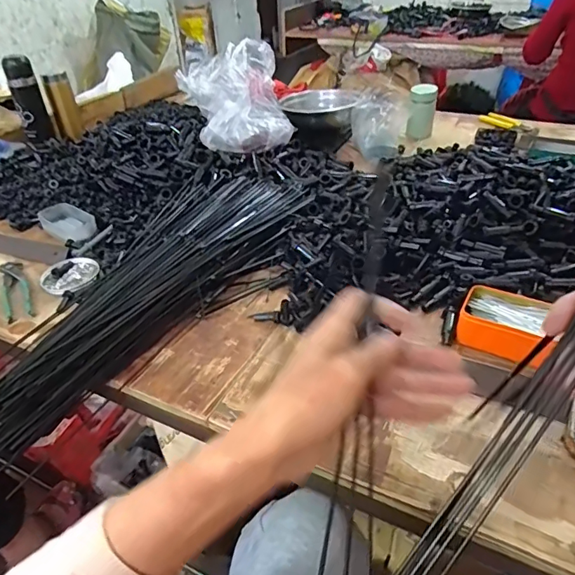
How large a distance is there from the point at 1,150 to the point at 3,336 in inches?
24.20

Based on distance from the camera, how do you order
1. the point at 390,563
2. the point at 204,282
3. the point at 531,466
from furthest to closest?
the point at 390,563
the point at 204,282
the point at 531,466

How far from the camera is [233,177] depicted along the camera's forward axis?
0.921 metres

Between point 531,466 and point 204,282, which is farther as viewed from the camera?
point 204,282

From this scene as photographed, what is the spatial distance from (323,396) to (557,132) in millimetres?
1163

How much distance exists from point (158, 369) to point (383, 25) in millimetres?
2146

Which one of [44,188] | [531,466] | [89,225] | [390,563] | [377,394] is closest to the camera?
[377,394]

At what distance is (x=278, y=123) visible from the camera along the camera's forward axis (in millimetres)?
1017

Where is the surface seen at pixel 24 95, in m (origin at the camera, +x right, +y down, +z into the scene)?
(-0.618, -0.451, 1.115)

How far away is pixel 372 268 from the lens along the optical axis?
2.306ft

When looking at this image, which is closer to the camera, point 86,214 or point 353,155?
point 86,214

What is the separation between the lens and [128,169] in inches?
40.10

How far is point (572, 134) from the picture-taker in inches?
43.48

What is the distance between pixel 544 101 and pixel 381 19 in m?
0.950

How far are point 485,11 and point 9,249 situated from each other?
2.260 meters

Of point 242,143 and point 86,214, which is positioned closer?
point 86,214

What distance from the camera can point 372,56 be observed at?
216.5 cm

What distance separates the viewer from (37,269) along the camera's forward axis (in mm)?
799

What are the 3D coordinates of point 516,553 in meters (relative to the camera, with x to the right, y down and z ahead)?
(0.209, 0.241, 0.431)

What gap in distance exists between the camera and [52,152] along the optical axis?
1.053 meters

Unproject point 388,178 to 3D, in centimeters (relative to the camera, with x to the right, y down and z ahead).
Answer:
(19.4, -21.1, 91.3)

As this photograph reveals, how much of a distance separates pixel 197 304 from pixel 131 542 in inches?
17.39

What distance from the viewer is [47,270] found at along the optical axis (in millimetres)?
786
